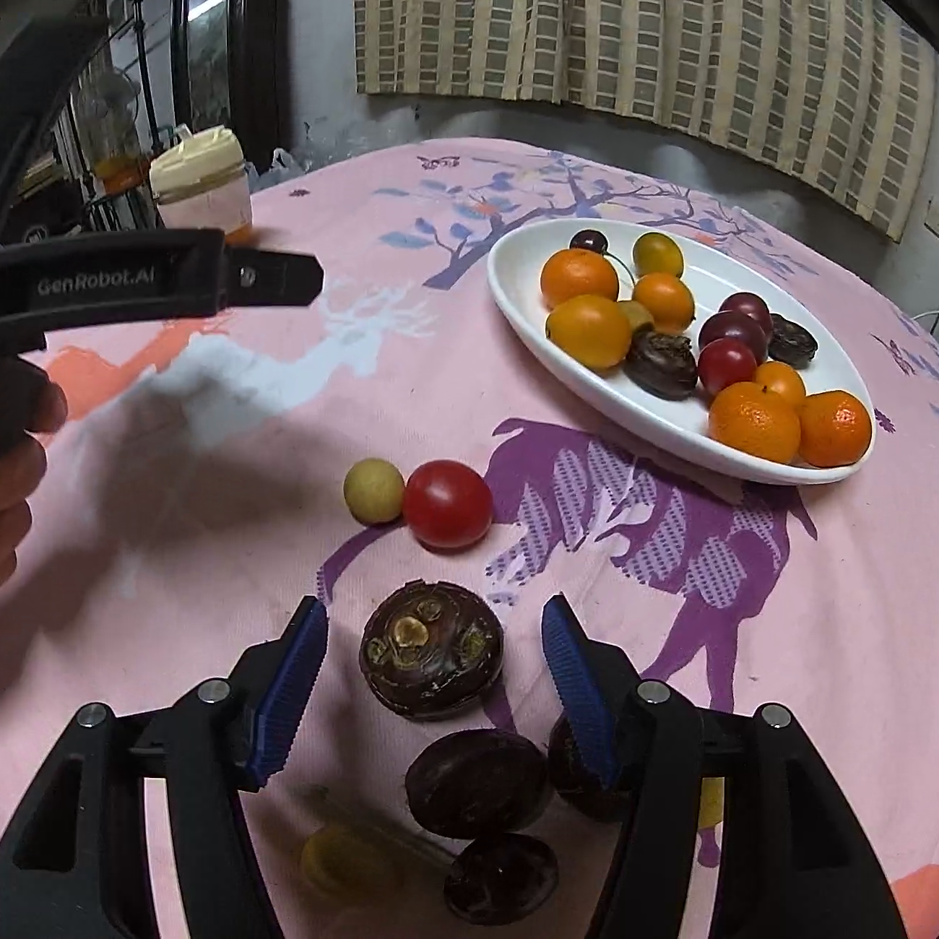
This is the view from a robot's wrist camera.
[request] In a camera coordinate system whose z axis points into the scene, would the cream lid sit at a higher z than the small yellow fruit at (373, 490)?
A: yes B: no
[reply] A
[request] Turning the picture 90 degrees anticlockwise into portrait, which half would hold the cream lid, the bottom or top?
A: top B: bottom
[reply] B
[request] If the arms must not cross, with one working from the image's left and the other from its right, which object goes to the right arm, the red tomato at (446, 503) or the cream lid?
A: the red tomato B: the cream lid
[reply] A
[request] If a depth image from this camera shows near things brighter, would the cream lid appear darker than the red tomato at (446, 503)?
A: yes B: no
[reply] A
[request] Treated as a south-up map, would the cream lid lie to the south of the small yellow fruit at (373, 490)?
A: no B: yes
[reply] B
